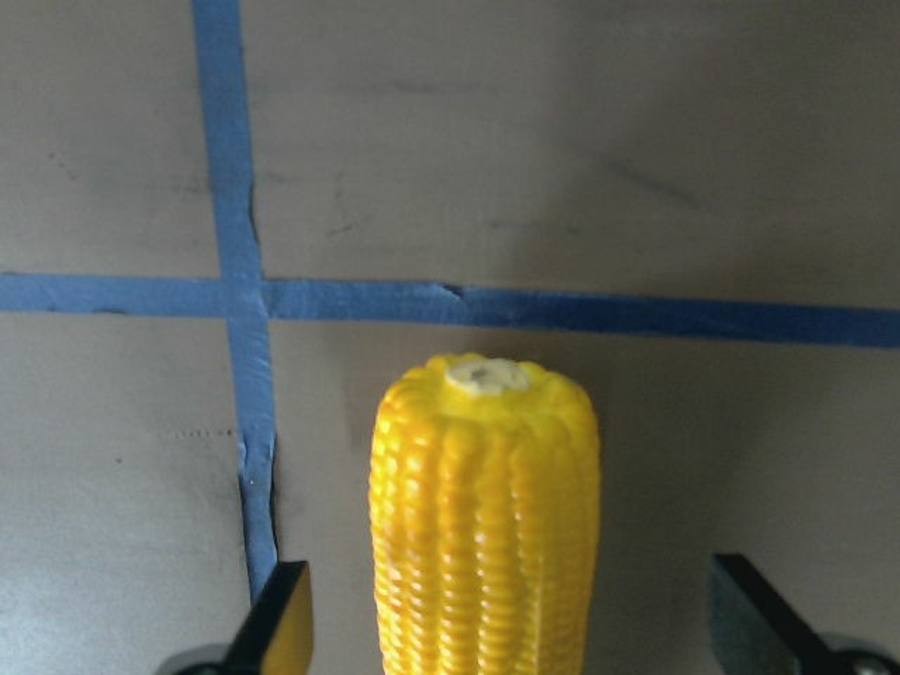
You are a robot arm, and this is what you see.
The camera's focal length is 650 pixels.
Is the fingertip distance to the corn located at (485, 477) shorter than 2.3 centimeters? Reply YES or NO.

NO

